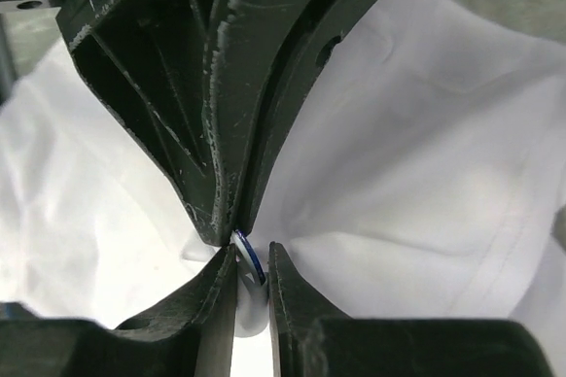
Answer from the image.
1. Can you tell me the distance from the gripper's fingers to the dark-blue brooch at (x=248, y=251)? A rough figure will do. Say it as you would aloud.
thirteen millimetres
